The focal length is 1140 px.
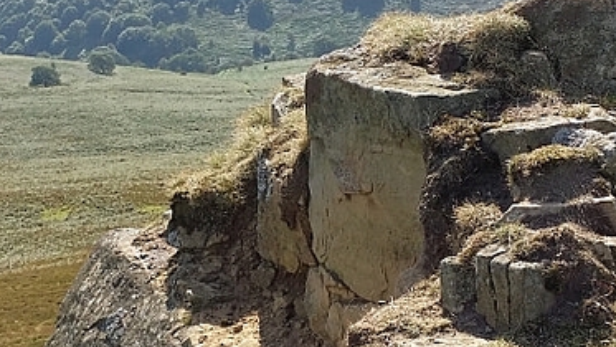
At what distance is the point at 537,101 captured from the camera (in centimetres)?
1547

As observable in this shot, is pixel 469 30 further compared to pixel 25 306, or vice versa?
pixel 25 306

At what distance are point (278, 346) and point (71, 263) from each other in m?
38.5

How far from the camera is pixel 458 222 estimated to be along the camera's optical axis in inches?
550

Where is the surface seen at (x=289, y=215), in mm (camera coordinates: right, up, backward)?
(-298, -672, -18217)

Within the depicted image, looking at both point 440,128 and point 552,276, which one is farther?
point 440,128

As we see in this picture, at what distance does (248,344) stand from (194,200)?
12.0 feet

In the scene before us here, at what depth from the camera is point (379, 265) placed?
1631 centimetres

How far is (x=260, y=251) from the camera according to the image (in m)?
19.0

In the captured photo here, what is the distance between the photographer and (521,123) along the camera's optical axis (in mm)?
14804

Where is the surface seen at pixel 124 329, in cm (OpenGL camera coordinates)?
(-319, -272, -1967)

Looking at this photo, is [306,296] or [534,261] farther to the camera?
[306,296]

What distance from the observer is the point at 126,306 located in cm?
2006

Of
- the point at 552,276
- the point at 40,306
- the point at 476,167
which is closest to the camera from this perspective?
the point at 552,276

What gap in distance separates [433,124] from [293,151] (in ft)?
12.5

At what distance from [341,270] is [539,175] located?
418 centimetres

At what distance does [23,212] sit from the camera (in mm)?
75216

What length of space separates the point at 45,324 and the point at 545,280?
99.4ft

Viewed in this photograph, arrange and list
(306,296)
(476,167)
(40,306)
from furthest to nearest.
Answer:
(40,306) > (306,296) > (476,167)

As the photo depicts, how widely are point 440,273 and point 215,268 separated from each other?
264 inches

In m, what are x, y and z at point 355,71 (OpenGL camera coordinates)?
(0.69, 1.48, -16.82)

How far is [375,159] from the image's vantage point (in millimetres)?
16174

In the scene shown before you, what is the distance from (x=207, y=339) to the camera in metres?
17.6
